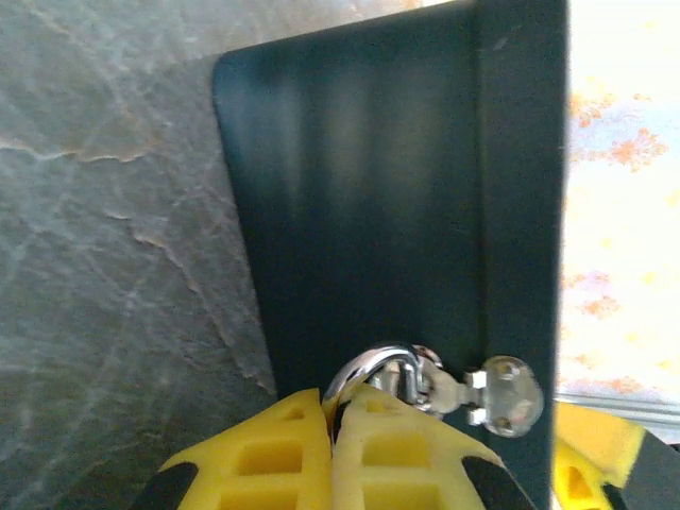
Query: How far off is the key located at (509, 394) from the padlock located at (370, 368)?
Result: 34 mm
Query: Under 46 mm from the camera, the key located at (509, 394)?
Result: no
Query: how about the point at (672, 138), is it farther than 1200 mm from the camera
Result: no
